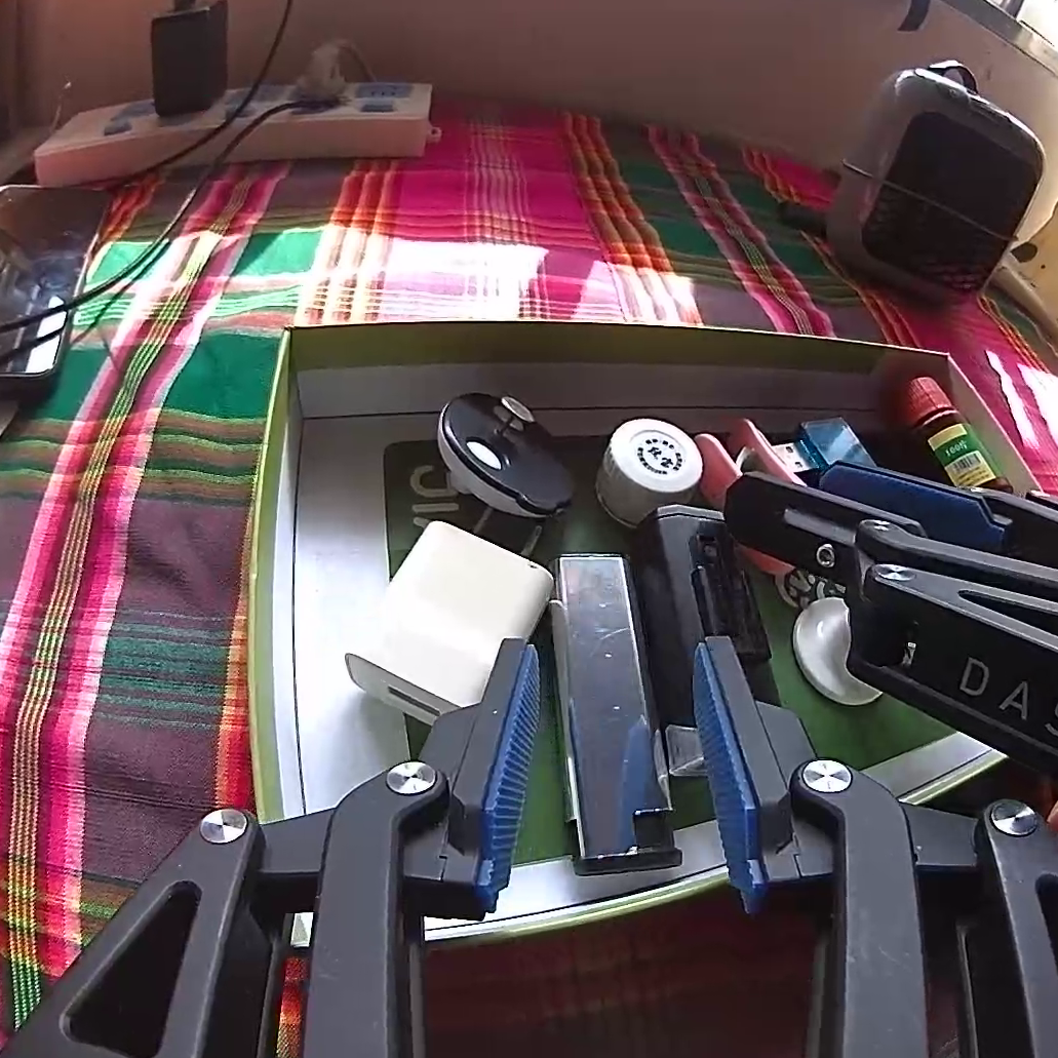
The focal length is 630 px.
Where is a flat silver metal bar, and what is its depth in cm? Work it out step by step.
Pixel: (605, 701)
Edges: (561, 716), (652, 708)
Size in pixels = √((652 − 561)² + (716 − 708)²) = 91 px
Actual size ≈ 2.0 cm
Distance = focal length × actual size / size in pixels = 630 × 2.0 / 91 = 13.8 cm
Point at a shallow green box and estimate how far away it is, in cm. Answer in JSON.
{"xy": [272, 537], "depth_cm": 12.7}
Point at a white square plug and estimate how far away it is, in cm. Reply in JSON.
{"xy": [459, 618], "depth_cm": 12.9}
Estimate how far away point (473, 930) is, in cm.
8.1
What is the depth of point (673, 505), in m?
0.164
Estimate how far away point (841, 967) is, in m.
0.046
